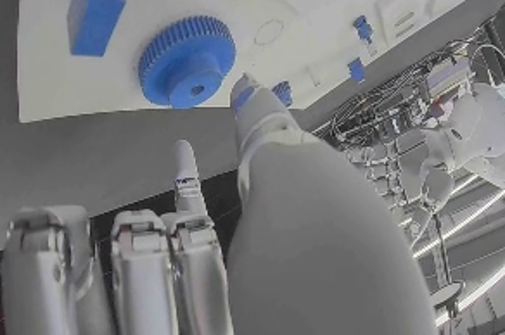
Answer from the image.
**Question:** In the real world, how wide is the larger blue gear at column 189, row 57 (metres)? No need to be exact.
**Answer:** 0.05 metres

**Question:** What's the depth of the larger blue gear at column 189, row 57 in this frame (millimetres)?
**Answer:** 116 millimetres

